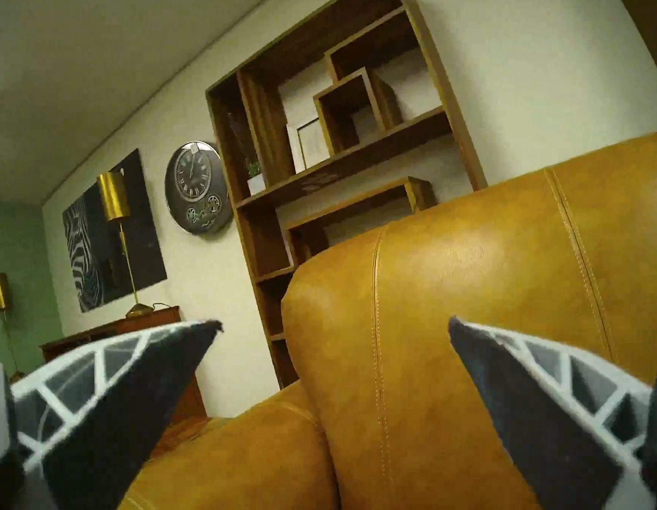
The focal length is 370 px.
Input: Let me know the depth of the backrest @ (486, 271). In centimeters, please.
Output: 46.8 centimeters.
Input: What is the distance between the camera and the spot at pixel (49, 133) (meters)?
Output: 2.522 meters.
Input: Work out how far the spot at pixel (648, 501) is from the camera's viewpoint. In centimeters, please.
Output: 4.2 centimeters.
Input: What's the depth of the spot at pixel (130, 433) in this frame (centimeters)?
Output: 7.4 centimeters.
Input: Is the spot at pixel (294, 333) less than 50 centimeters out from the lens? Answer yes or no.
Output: No.
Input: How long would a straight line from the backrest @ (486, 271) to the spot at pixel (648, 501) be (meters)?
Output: 0.454 meters.
